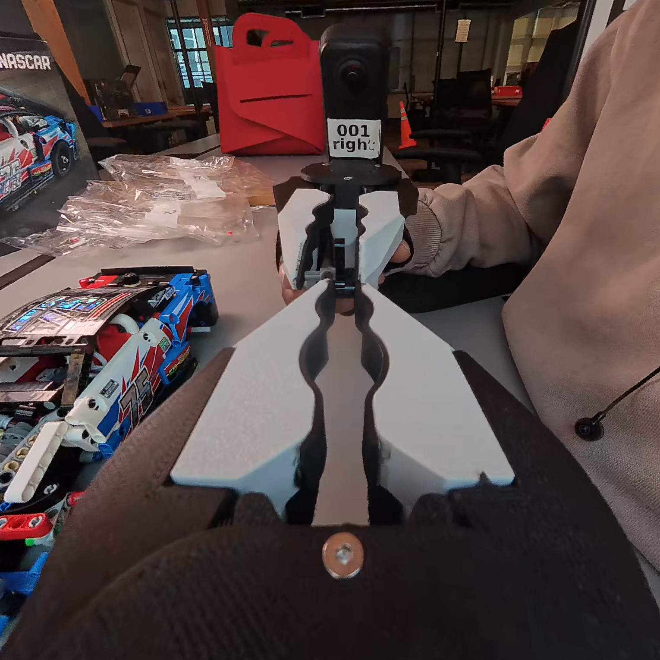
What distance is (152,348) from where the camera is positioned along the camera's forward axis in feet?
0.836

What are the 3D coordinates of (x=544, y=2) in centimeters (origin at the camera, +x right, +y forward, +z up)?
(308.0, 467.0, 472.6)

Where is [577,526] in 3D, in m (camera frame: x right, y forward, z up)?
(0.041, 0.057, -0.032)

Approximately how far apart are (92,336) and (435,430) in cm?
22.2

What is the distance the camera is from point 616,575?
0.051m

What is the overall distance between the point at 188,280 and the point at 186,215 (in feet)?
0.826

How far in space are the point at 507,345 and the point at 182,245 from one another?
461mm

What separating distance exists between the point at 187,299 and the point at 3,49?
1.668 feet

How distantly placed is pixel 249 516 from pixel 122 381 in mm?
203

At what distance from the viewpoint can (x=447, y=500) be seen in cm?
6.2

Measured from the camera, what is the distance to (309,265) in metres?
0.174

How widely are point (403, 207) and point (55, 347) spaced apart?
222 mm

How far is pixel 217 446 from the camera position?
2.82 inches

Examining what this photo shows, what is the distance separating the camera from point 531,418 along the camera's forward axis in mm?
75

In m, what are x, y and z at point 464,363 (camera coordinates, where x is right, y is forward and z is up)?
(0.036, 0.090, -0.008)

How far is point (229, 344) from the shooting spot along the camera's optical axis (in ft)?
1.049

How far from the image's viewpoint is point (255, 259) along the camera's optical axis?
473 millimetres

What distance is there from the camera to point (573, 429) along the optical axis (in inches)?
7.91
